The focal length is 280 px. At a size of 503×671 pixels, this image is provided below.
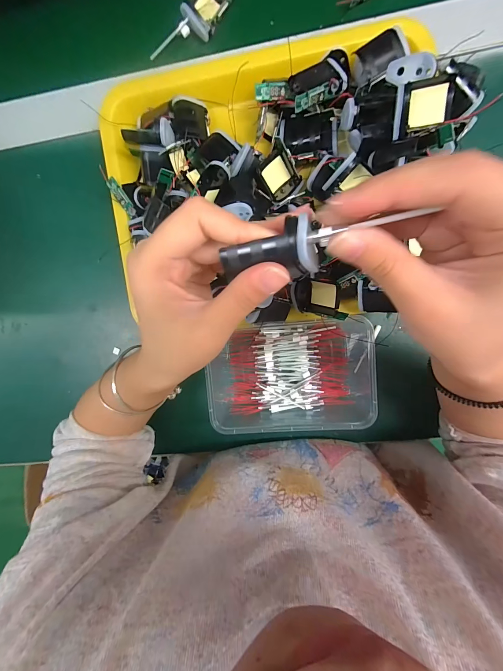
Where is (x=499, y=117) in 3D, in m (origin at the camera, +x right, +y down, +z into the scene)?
(0.256, -0.224, 0.287)

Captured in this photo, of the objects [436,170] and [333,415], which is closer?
[436,170]

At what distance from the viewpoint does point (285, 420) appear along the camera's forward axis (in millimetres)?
310

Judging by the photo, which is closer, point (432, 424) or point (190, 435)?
point (432, 424)

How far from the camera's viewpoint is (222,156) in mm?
285

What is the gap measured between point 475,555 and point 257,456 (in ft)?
0.577

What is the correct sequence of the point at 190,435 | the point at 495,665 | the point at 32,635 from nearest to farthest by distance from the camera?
1. the point at 495,665
2. the point at 32,635
3. the point at 190,435

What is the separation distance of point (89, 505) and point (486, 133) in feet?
1.703

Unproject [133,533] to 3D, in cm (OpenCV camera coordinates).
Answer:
(-9.3, 15.7, 22.0)

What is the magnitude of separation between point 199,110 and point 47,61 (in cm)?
36.9

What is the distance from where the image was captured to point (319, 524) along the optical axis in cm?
20.1

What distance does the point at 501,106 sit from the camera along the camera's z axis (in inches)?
11.14

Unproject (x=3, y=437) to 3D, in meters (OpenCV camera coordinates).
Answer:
(-0.368, 0.151, 0.413)

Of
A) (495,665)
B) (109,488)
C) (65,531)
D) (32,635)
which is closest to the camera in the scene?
(495,665)

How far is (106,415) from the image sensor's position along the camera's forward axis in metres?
0.260

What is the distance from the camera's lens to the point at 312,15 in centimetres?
32.0

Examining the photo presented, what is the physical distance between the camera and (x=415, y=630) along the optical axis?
0.142 meters

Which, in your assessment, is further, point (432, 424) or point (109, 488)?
point (432, 424)

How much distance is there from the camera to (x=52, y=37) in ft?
1.426

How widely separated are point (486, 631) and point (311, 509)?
10.3 cm

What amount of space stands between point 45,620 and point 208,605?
97 mm

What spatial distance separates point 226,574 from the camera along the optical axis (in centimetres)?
18.1

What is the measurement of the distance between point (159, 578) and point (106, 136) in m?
0.395
